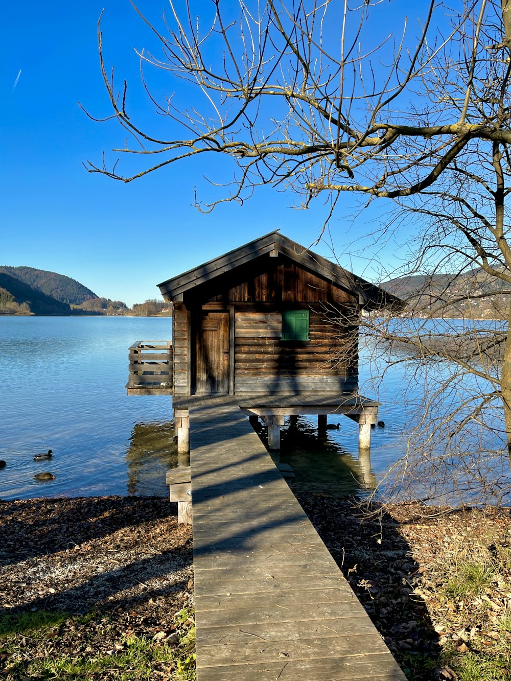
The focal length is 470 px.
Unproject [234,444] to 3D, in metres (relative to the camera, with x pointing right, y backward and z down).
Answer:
(-0.43, -9.60, 2.11)

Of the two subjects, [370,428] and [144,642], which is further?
[370,428]

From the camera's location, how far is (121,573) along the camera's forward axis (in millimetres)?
6336

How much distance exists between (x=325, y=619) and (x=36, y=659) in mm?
2648

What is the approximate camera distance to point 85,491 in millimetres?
12453

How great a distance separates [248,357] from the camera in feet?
49.9

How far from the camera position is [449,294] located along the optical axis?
623 centimetres

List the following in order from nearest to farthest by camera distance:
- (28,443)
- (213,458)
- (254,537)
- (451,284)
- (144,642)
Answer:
(144,642) → (254,537) → (451,284) → (213,458) → (28,443)

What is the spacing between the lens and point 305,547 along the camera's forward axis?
17.0 feet

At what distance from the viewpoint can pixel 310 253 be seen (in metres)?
14.3

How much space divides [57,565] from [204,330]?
9045 mm

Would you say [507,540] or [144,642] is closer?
[144,642]

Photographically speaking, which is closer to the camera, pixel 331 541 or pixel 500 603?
pixel 500 603

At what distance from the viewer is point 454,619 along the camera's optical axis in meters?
4.77

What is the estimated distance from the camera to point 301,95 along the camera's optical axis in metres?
3.96

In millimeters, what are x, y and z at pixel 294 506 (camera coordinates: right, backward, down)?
(519, -6344, 2234)

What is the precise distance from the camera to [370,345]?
6715mm

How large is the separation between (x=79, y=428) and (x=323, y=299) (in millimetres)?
11955

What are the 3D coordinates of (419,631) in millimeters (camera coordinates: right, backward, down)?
(1628, -4688, 2890)

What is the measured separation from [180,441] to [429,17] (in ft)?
42.7

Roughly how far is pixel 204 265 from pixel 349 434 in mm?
9777

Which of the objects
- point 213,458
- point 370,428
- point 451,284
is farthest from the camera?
point 370,428

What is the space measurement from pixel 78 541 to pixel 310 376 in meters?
9.20
